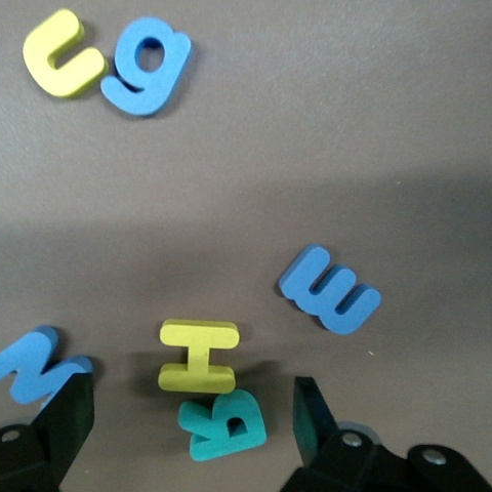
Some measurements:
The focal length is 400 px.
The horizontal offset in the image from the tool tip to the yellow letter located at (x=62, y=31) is 1.7 in left.
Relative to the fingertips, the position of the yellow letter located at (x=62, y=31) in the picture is higher.
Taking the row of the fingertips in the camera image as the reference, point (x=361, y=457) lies below it.
